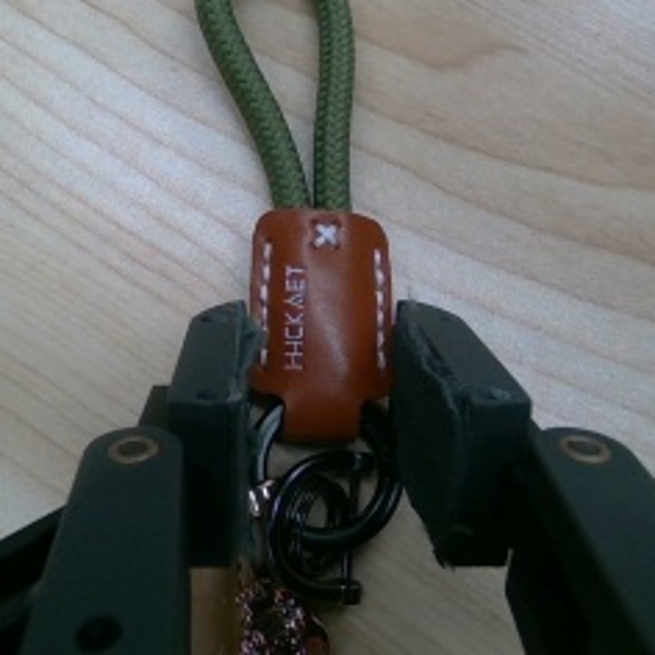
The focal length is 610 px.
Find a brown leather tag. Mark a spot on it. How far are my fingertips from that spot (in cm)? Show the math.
Where the fingertips would meet: pixel (321, 356), depth ~ 11.2 cm
Brown leather tag: pixel (320, 292), depth ~ 8.9 cm
Forward = object depth - fingertip depth = 8.9 - 11.2 = -2.3 cm
Right of the fingertips ~ -0.2 cm
Down from the fingertips ~ -1.1 cm
Total distance = sqrt(forward**2 + right**2 + down**2) = sqrt((-2.3)**2 + (-0.2)**2 + (-1.1)**2) = 2.6 cm
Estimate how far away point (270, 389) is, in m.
0.089
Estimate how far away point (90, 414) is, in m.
0.111
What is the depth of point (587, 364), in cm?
11.2
